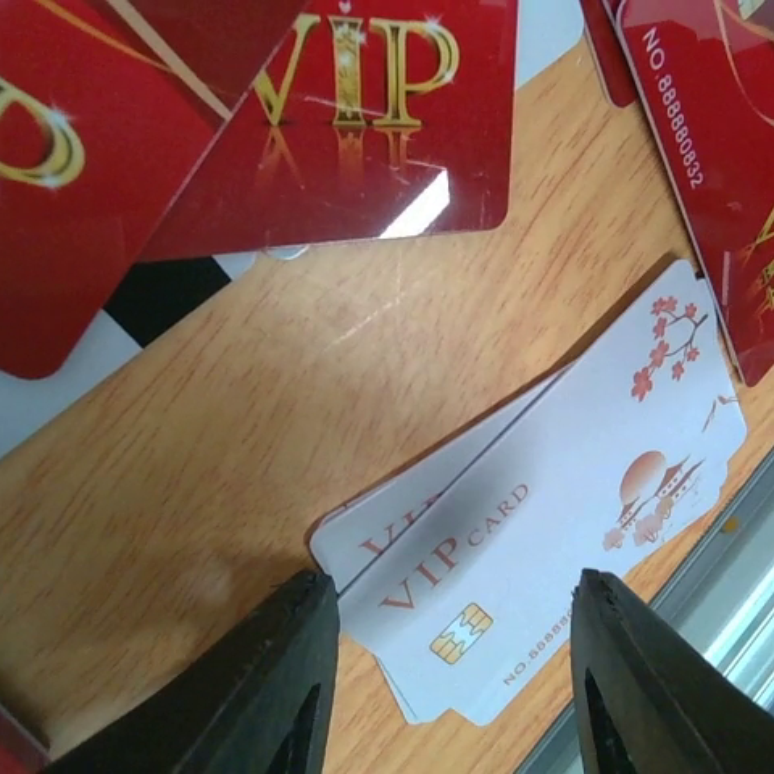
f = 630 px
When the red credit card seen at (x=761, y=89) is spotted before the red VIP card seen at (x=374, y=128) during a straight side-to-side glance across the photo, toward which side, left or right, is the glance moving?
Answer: left
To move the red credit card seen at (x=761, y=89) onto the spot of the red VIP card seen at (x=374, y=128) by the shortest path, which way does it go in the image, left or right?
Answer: left
